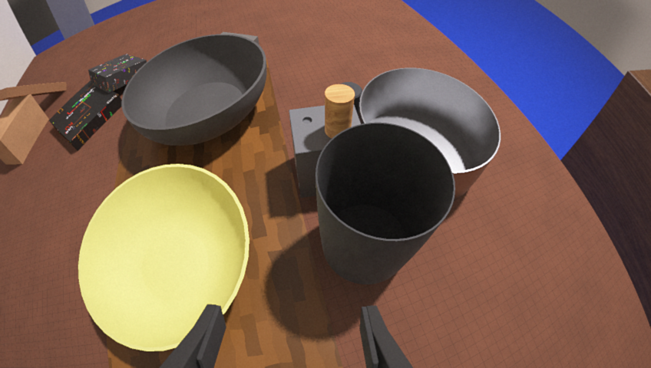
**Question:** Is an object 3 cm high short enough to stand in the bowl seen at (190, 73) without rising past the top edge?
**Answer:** yes

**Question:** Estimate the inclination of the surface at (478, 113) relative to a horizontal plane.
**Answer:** 89°

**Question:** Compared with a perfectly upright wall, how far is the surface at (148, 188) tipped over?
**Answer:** 33°

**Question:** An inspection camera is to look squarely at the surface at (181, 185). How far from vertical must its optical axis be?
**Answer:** 55°

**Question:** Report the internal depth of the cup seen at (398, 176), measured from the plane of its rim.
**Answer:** 11 cm

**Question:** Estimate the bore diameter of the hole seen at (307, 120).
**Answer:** 1 cm

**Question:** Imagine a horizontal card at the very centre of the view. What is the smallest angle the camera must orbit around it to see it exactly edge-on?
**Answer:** 57°

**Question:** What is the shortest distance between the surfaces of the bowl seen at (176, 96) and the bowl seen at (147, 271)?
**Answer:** 4 cm

